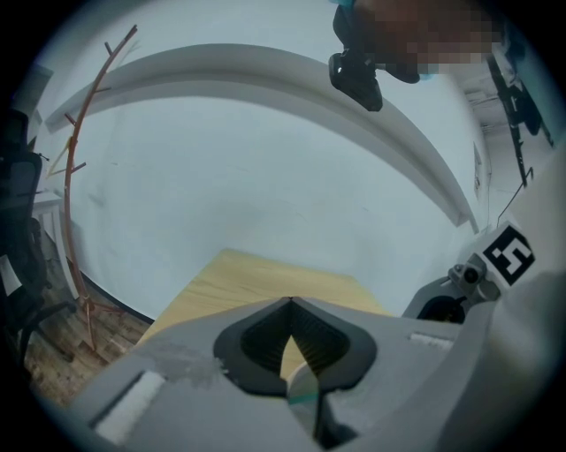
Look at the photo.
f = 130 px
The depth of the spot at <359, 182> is fifty-one centimetres.
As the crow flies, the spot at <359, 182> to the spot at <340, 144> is eighteen centimetres.
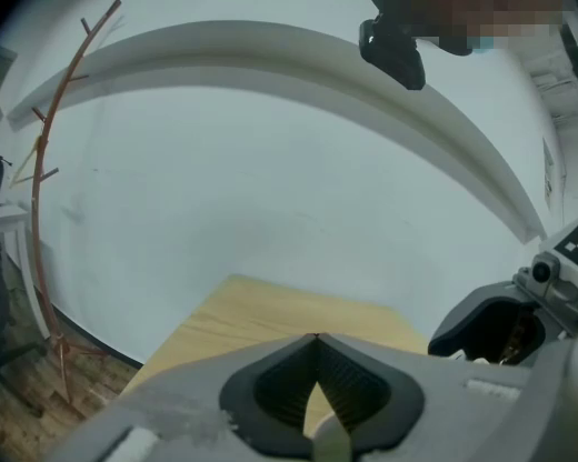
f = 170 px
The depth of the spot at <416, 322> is fifty-seven centimetres.
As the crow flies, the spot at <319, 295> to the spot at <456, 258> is sixty-six centimetres.
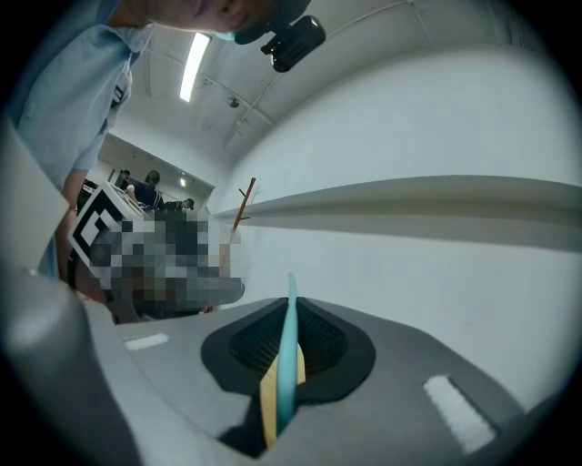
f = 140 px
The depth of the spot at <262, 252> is one hundred seven centimetres.
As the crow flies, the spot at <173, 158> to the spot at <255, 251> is three hundred twenty-eight centimetres.
